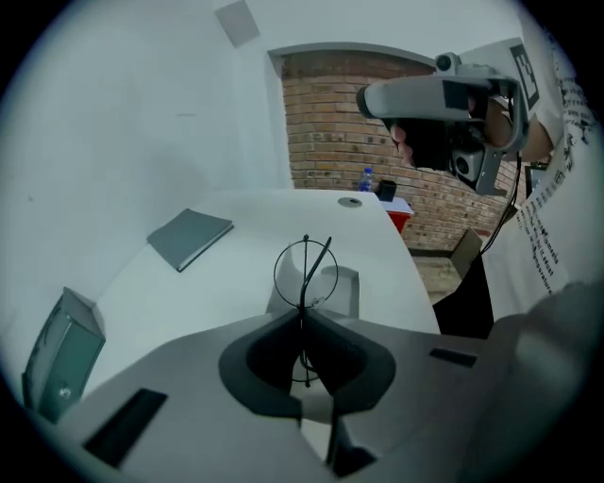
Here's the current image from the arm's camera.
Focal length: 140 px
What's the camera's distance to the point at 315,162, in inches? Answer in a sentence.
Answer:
The point at 315,162 appears at a camera distance of 35.8 inches.
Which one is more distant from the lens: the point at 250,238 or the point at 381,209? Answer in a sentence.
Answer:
Between the point at 250,238 and the point at 381,209, the greater distance from the camera belongs to the point at 381,209.
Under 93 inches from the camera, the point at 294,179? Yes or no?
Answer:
yes
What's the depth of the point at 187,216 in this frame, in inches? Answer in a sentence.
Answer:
The point at 187,216 lies at roughly 13.9 inches from the camera.
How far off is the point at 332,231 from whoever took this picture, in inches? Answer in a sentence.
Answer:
Along the camera's viewing axis, the point at 332,231 is 11.2 inches out.
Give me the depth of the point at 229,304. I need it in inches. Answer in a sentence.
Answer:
Measured from the camera, the point at 229,304 is 6.9 inches away.
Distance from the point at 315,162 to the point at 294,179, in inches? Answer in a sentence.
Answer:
The segment joining the point at 294,179 and the point at 315,162 has a length of 7.6 inches.
